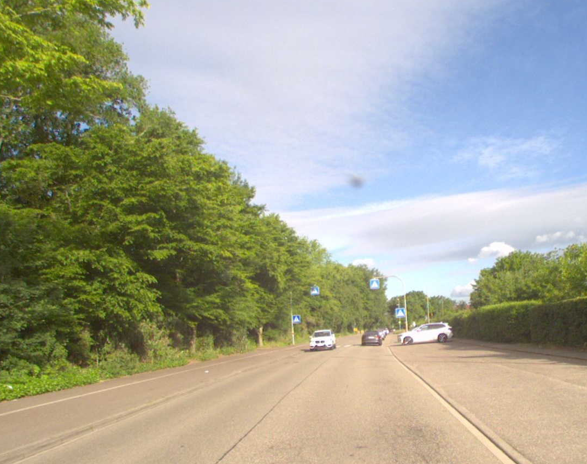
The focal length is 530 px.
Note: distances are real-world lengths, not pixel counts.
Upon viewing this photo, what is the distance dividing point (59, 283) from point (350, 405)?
13.4 meters

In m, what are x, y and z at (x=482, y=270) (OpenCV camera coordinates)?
(24.77, 4.98, 67.31)

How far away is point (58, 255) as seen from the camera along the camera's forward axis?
1916cm

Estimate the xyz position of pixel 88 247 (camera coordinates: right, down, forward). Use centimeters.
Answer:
(-680, 64, 1885)

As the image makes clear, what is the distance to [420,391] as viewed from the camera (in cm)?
1124

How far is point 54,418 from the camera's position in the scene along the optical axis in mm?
10191

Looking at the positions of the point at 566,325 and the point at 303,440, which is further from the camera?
the point at 566,325

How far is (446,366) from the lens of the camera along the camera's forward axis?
16898mm

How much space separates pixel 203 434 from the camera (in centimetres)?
775

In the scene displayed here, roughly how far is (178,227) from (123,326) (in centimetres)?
483

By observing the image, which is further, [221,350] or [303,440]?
[221,350]

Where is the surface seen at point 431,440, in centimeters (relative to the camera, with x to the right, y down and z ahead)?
(182, 269, 650)

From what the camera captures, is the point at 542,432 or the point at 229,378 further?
the point at 229,378

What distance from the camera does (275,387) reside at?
1390cm

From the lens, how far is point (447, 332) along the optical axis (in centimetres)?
4227

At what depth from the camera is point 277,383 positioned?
48.5ft

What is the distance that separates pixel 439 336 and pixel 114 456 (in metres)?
38.9

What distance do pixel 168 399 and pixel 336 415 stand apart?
6221 millimetres

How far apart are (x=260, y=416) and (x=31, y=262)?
43.5 ft

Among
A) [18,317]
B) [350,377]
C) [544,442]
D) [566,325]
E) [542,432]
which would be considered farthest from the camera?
[566,325]

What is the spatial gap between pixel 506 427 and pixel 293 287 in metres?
46.3

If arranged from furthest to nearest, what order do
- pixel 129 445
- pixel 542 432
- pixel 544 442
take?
pixel 129 445 → pixel 542 432 → pixel 544 442

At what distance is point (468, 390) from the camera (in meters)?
10.6
